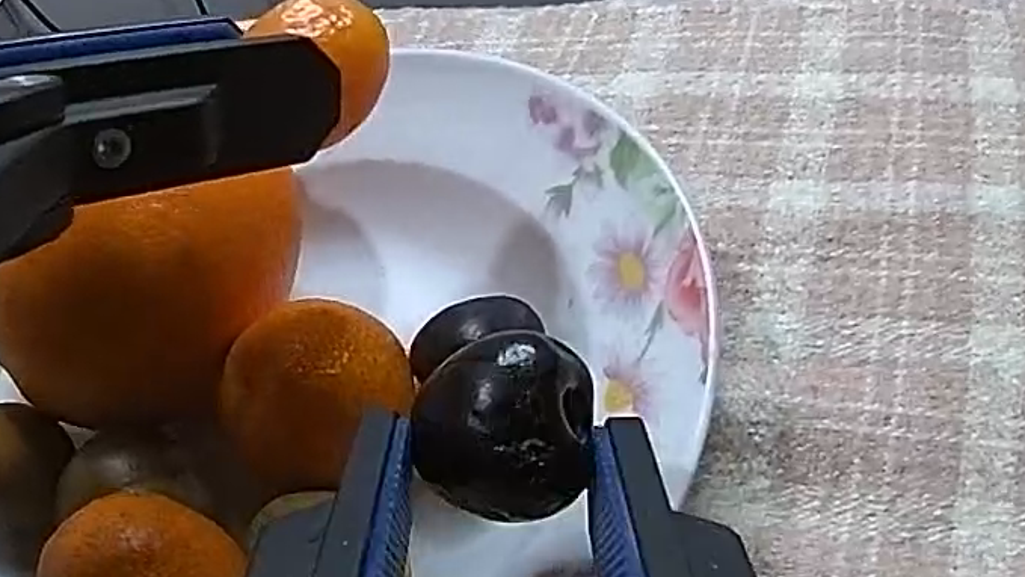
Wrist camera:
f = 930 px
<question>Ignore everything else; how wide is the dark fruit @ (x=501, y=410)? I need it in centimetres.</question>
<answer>2.3 centimetres</answer>
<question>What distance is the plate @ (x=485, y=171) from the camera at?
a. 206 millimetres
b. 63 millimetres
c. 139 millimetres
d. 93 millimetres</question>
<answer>a</answer>
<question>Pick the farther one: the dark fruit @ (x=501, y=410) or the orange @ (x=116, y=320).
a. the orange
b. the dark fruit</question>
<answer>a</answer>
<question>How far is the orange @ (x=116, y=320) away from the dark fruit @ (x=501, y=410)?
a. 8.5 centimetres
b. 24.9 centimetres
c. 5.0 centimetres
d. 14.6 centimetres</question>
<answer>a</answer>
